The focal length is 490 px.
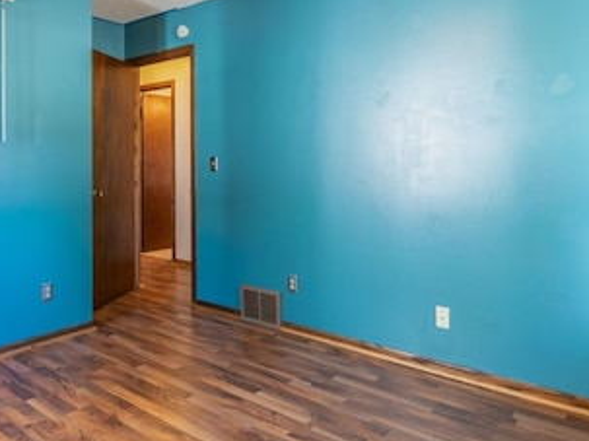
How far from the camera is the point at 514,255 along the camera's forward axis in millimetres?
2896

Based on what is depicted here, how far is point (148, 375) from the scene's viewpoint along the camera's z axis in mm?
2760

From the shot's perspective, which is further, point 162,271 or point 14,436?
point 162,271

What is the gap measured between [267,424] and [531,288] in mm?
1553

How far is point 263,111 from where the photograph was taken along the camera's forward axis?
367 cm

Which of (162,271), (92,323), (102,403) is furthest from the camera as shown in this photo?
(162,271)

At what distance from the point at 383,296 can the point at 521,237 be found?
0.85 m

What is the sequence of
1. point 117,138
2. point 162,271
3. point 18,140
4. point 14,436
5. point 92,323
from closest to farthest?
point 14,436 < point 18,140 < point 92,323 < point 117,138 < point 162,271

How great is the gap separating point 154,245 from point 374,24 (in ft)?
13.6

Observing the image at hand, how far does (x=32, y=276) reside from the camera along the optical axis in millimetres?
3035

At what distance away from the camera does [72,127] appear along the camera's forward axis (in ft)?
10.5

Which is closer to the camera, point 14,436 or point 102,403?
point 14,436

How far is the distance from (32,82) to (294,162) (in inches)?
74.9

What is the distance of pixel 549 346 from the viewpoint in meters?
2.85

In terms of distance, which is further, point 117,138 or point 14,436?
point 117,138

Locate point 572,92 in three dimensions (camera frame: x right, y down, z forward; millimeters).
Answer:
(1328, -657, 2672)

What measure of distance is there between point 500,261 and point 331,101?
4.56 feet

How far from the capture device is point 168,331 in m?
3.51

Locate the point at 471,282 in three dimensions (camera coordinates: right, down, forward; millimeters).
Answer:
(937, 326, 3014)

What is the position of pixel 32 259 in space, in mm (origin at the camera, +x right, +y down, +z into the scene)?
(-1778, 263, 3022)

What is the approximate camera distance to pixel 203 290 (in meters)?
4.15

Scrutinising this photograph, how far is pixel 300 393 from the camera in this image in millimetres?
2715

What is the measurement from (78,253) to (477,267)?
2.58 meters
